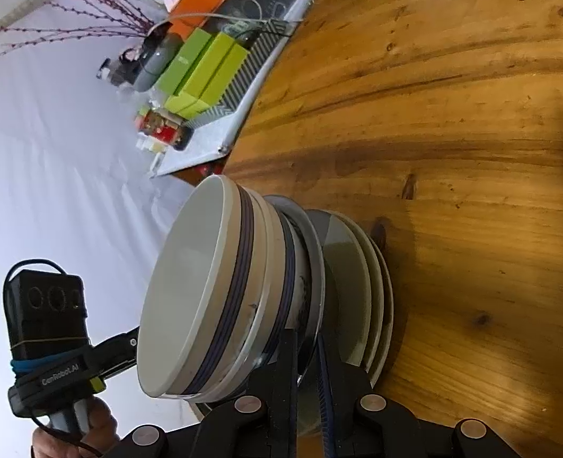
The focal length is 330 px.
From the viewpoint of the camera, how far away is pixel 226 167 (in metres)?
0.47

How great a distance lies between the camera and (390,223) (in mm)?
195

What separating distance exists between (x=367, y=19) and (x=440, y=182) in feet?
0.90

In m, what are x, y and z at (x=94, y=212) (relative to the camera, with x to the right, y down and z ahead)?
(-0.697, -0.073, 1.076)

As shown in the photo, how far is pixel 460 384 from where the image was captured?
0.12m

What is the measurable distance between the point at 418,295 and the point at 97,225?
1.21 metres

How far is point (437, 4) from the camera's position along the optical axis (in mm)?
234

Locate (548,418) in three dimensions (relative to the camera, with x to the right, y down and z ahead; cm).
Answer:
(10.7, 7.4, 8.1)

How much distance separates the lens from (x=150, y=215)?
1181mm

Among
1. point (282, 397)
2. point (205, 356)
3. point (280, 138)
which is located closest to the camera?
point (282, 397)

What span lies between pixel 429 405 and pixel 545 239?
3.80 inches

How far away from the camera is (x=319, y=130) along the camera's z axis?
11.98 inches

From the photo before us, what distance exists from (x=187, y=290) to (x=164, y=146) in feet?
3.37

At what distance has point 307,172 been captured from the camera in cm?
29.1

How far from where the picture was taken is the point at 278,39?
1.891 feet

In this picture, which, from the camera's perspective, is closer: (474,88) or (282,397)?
(282,397)

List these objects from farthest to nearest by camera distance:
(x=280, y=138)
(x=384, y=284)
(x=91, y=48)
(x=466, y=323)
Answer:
(x=91, y=48)
(x=280, y=138)
(x=384, y=284)
(x=466, y=323)

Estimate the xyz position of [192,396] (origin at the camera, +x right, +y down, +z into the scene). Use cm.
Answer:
(-3.7, 6.6, 11.5)

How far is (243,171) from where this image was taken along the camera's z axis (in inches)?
16.31

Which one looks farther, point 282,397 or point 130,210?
point 130,210

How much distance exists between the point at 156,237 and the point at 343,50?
105.5cm

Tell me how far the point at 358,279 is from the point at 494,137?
115 mm

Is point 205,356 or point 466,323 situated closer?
point 205,356
